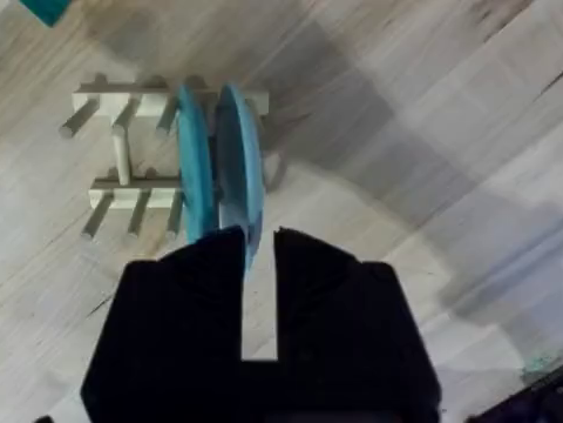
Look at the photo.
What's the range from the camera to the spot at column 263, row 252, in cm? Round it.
about 35 cm

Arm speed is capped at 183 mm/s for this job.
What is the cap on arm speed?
183 mm/s

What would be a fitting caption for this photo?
A gripper reaches toward blue plates held in a small pegged rack on a wooden surface.

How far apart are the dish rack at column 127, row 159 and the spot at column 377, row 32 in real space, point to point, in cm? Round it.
about 19 cm

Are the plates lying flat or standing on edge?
Standing on edge

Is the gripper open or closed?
The gripper is open, with a gap between its two black fingers.

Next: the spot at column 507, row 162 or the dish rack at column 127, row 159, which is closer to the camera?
the dish rack at column 127, row 159

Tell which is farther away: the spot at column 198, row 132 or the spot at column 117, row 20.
the spot at column 117, row 20

